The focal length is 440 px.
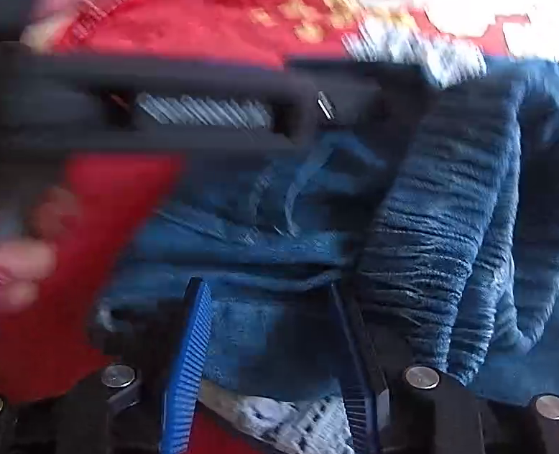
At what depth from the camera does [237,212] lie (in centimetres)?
14.2

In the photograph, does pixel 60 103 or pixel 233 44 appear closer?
pixel 60 103

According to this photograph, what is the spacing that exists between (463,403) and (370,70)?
0.445ft

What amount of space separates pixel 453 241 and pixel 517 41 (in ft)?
0.757

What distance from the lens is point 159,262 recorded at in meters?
0.146

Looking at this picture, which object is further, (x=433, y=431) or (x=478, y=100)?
(x=478, y=100)

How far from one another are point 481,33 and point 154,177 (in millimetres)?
244

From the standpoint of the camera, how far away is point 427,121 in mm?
134

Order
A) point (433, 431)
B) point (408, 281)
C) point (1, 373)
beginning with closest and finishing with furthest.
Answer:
point (433, 431)
point (408, 281)
point (1, 373)

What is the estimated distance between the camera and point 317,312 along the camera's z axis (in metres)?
0.126

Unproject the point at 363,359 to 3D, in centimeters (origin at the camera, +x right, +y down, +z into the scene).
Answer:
(1.8, 2.8, 8.8)

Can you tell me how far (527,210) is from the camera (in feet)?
0.474

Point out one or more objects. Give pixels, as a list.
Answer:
- pants (523, 214)

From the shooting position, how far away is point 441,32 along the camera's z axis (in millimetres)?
280

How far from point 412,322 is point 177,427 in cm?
6.2

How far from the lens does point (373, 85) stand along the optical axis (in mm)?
160

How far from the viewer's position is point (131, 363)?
0.285 feet

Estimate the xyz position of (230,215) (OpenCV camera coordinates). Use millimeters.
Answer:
(-16, -4, 143)
